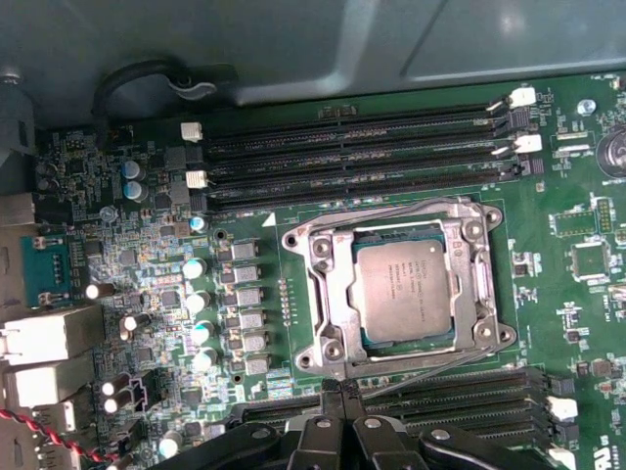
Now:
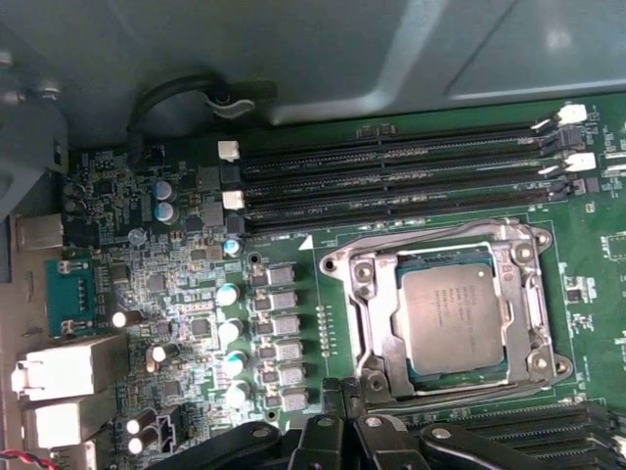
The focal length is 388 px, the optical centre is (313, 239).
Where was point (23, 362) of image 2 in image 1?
[2, 331]
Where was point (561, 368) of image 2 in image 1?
[506, 337]
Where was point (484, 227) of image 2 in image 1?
[438, 205]
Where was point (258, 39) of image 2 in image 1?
[209, 27]
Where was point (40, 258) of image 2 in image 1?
[15, 235]
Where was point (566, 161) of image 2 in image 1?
[516, 142]
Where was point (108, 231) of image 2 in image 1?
[80, 209]
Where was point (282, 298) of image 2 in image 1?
[245, 271]
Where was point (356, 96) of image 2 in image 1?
[315, 78]
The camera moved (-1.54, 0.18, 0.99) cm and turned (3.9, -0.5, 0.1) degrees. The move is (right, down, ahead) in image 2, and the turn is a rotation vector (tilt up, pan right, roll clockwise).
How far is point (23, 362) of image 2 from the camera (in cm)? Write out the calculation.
Match in image 1: (2, 331)
Lens distortion: small
With the camera's turn undone = (2, 331) rotated by (-3.9, 0.5, -0.1) degrees = (2, 359)
Parallax in x = 2 - 23 = -21 px
Pixels from centre = 2 - 313 = -311 px
Depth = (focal length · move right - pixels from centre · move ahead) / parallax = (388 · (-1.54) - (-311) · 0.99) / (-21) = (-597.52 - (-307.89)) / (-21) = -289.63 / (-21) = 13.8 cm
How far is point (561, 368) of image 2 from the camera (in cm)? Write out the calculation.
Match in image 1: (506, 337)
Lens distortion: small
With the camera's turn undone = (506, 337) rotated by (-3.9, 0.5, -0.1) degrees = (514, 366)
Parallax in x = 514 - 561 = -47 px
Pixels from centre = 514 - 313 = 201 px
Depth = (focal length · move right - pixels from centre · move ahead) / parallax = (388 · (-1.54) - 201 · 0.99) / (-47) = (-597.52 - 198.99) / (-47) = -796.51 / (-47) = 16.9 cm
